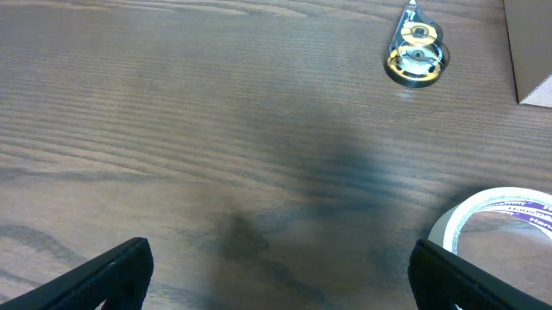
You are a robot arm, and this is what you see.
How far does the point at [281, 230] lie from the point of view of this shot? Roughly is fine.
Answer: 7 inches
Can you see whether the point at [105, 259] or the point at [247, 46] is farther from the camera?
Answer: the point at [247, 46]
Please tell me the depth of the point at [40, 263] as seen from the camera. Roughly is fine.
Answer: 7 inches
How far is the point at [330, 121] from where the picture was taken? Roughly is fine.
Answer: 8 inches
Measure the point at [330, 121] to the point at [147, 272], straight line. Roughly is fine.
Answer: 6 inches
